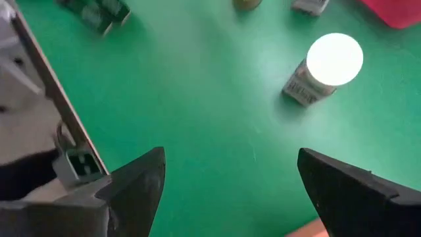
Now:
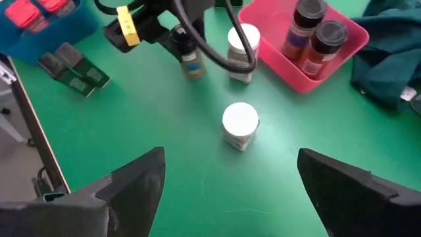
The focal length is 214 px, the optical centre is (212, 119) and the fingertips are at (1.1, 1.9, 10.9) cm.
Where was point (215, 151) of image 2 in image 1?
[267, 105]
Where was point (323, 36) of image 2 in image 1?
out of view
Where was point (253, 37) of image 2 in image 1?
out of view
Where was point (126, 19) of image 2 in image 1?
out of view
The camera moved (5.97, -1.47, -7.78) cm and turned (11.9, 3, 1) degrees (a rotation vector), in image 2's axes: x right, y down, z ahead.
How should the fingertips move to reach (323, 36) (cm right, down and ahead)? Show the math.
Match in image 1: out of view, so can't triangulate
Depth ≈ 29.5 cm
Right of the camera ≈ 15.4 cm
Down from the camera ≈ -11.6 cm
From the fingertips = (right, down, depth) - fingertips = (15.4, -11.6, 29.5) - (1.1, 1.9, 10.9) = (14.3, -13.5, 18.6) cm
Is that point where the fingertips would close? no
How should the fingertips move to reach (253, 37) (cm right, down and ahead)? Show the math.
Match in image 1: out of view, so can't triangulate
Depth ≈ 30.8 cm
Right of the camera = (x - centre x) * depth / focal length = (253 - 212) * 30.8 / 214 = 5.9 cm
Down from the camera = (y - centre y) * depth / focal length = (37 - 119) * 30.8 / 214 = -11.8 cm
From the fingertips = (right, down, depth) - fingertips = (5.9, -11.8, 30.8) - (1.1, 1.9, 10.9) = (4.8, -13.7, 19.9) cm
Is that point where the fingertips would close? no
